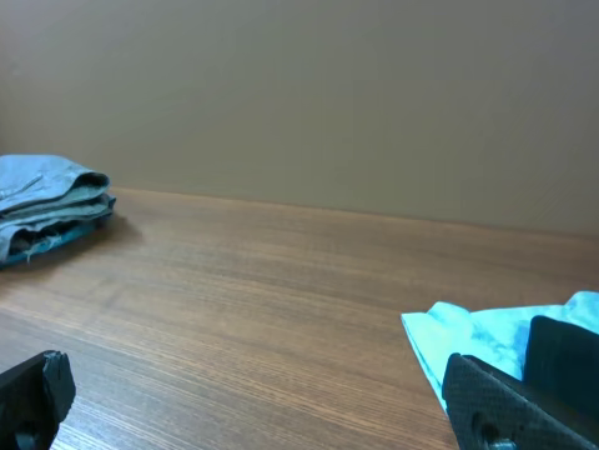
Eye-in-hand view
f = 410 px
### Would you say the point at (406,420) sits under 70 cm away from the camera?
yep

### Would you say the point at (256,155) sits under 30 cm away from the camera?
nope

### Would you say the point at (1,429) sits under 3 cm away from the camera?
nope

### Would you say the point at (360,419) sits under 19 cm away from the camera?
nope

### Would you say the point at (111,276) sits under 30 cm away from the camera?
nope

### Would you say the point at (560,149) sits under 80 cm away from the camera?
yep

